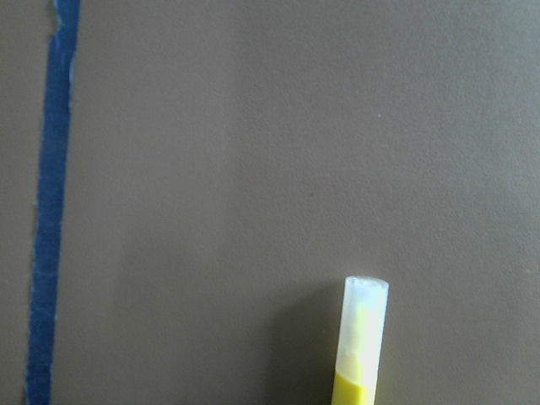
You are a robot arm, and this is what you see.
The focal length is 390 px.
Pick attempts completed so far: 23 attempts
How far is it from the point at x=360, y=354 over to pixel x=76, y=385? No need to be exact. 11 cm
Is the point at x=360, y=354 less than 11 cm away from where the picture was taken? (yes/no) no
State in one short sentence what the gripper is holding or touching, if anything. No gripper can be clearly made out, so nothing is seen being held or touched.
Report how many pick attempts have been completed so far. 23 attempts
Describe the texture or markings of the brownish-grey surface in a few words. Mostly plain, with a few tiny specks
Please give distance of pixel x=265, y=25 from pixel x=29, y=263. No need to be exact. 12 cm
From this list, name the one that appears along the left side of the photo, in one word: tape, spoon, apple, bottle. Tape
